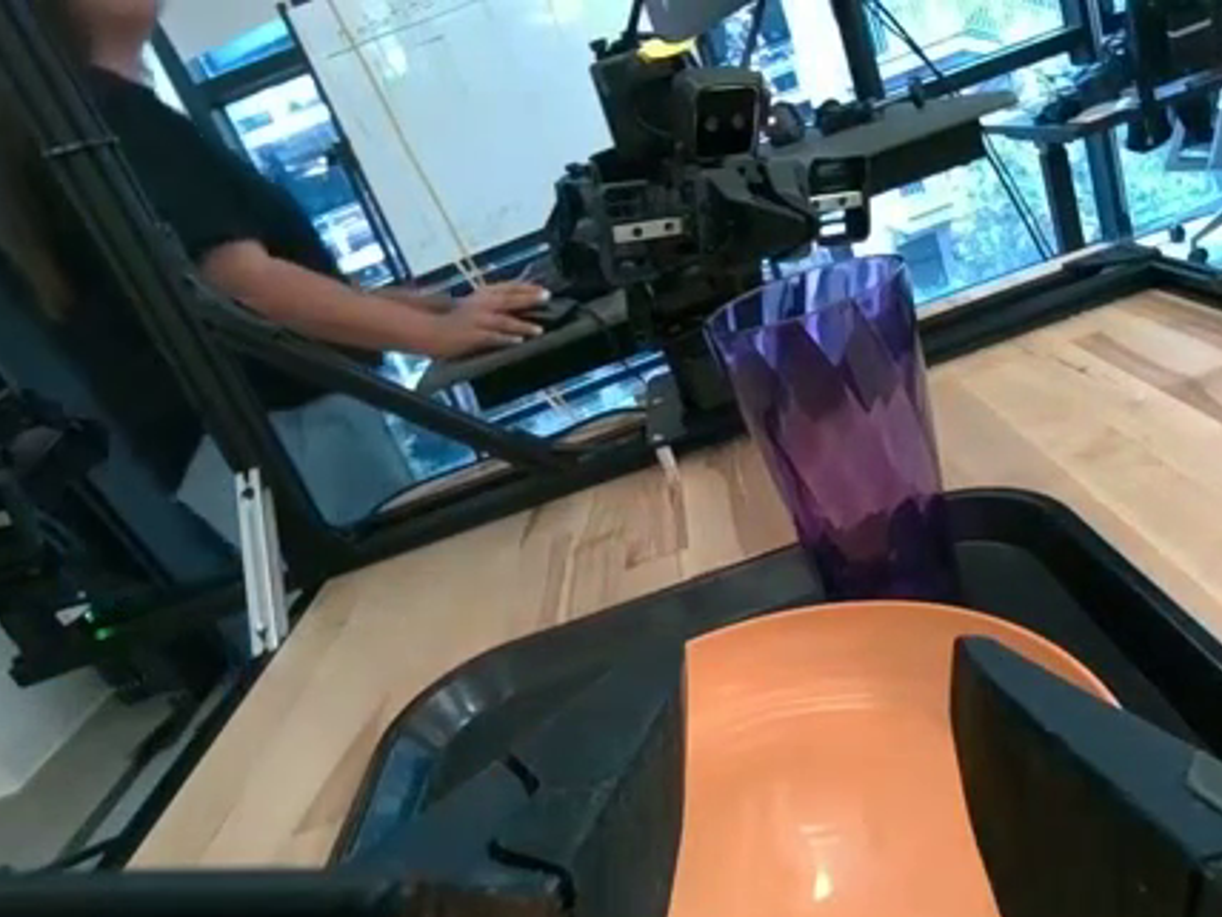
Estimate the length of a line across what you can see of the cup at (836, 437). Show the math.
Physical span ≈ 7.3 cm
Edges: (762, 450), (931, 422)
Span in pixels = √((931 - 762)² + (450 - 422)²) = 171 px
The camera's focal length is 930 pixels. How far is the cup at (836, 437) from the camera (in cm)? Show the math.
Distance = focal length × physical span / span in pixels = 930 × 7.3 / 171 = 39.7 cm
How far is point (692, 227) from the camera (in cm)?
55.5
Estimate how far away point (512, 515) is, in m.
0.774
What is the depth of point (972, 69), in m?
3.414
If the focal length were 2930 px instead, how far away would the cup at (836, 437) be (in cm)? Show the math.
Distance = focal length × physical span / span in pixels = 2930 × 7.3 / 171 = 125.1 cm
